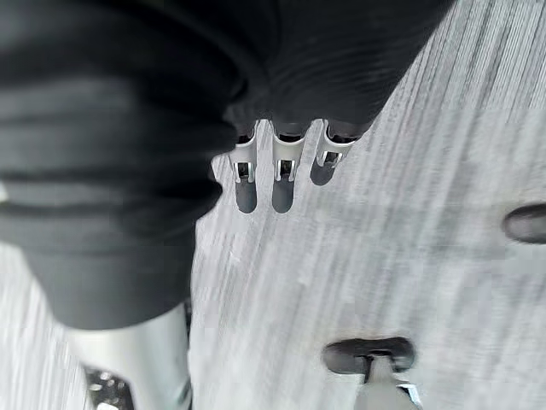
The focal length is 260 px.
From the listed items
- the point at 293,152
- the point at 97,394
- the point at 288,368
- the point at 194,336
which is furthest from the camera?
the point at 194,336

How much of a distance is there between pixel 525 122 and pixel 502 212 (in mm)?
156

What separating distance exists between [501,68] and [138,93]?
2.076ft

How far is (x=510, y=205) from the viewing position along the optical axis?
1.420 feet

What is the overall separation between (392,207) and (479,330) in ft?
0.85

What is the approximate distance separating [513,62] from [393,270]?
418mm

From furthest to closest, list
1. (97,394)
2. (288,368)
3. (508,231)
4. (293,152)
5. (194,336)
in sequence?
(194,336) → (288,368) → (508,231) → (293,152) → (97,394)

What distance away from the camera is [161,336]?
2.24 inches

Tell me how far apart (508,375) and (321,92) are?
24.27 inches

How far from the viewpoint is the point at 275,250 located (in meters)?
0.59

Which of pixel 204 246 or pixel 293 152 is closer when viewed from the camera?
pixel 293 152

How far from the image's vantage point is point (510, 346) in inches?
16.83

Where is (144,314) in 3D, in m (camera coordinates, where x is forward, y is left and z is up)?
(0.053, 0.025, -0.021)

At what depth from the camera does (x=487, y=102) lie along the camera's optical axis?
1.461ft

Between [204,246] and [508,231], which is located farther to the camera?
[204,246]

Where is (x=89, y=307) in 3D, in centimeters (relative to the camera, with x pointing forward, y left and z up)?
(4.9, 3.4, -1.7)

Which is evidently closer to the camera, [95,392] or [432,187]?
[95,392]

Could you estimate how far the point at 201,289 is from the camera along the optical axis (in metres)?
0.68

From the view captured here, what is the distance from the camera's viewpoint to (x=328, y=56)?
0.201 feet

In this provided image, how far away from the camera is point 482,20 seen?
449mm

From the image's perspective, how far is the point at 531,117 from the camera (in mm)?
421

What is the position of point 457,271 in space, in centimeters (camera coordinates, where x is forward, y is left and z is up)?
(46.0, -34.5, -10.0)

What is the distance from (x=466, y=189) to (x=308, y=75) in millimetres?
522
